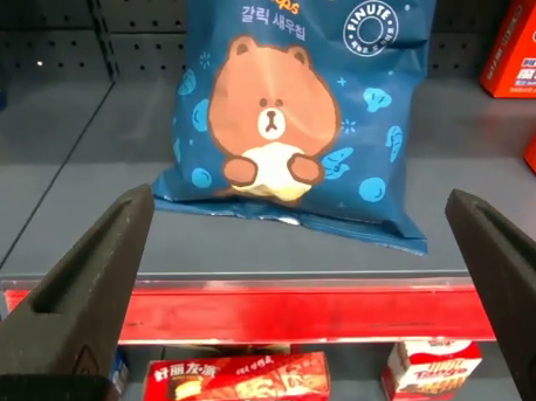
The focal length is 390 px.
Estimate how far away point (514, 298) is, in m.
0.088
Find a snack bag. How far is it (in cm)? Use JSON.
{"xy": [304, 75], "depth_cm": 21.4}
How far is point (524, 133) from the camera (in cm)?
34.5
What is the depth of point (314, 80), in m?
0.218
